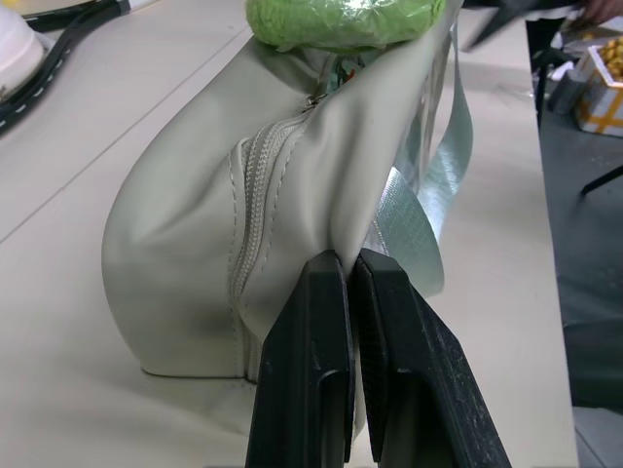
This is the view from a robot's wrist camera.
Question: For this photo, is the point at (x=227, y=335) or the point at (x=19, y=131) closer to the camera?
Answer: The point at (x=227, y=335).

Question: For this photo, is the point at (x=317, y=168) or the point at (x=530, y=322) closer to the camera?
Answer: The point at (x=317, y=168).

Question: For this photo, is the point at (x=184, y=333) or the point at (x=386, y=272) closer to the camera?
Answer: The point at (x=386, y=272).

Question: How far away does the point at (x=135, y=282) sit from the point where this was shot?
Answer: Around 11.5 cm.

